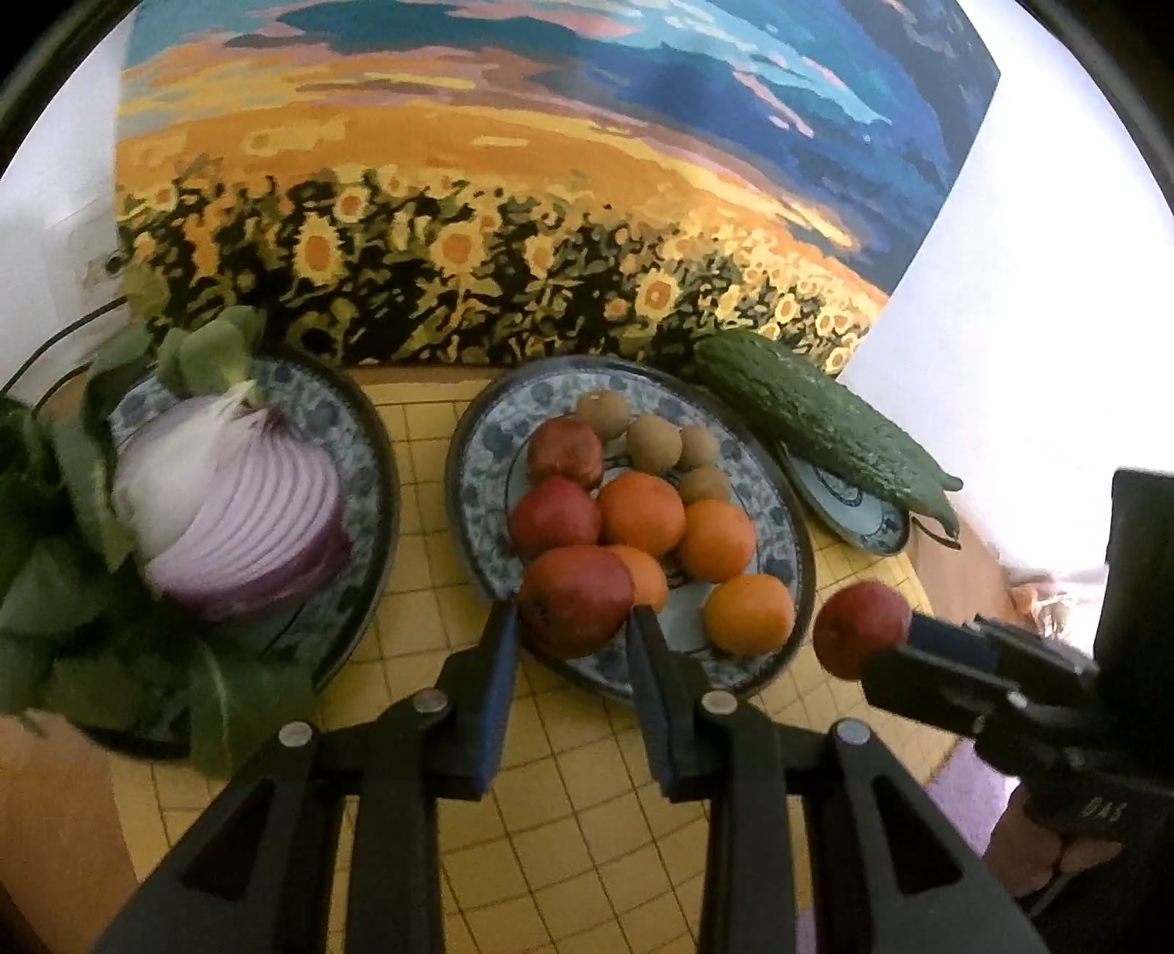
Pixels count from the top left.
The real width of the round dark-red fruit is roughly 3 cm.
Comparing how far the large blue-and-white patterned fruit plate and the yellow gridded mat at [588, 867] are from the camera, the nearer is the yellow gridded mat.
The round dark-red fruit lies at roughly 11 cm from the camera.
